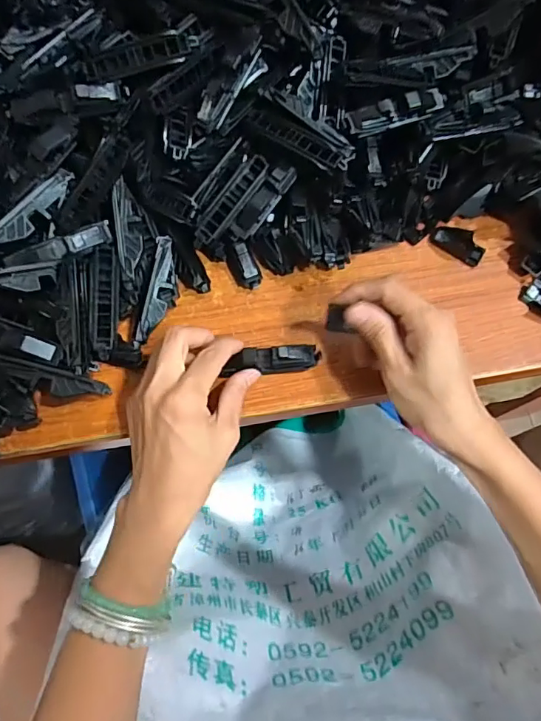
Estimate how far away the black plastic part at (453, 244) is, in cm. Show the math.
Endpoints: (435, 228), (483, 256)
Actual size ≈ 4.4 cm
Apparent size = √((483 − 435)² + (256 − 228)²) = 56 px
Focal length ≈ 510 px
Depth = focal length × actual size / apparent size = 510 × 4.4 / 56 = 40.1 cm
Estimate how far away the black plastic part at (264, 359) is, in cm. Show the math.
Endpoints: (226, 363), (321, 355)
Actual size ≈ 6.8 cm
Apparent size = √((321 − 226)² + (363 − 355)²) = 95 px
Depth = focal length × actual size / apparent size = 510 × 6.8 / 95 = 36.5 cm
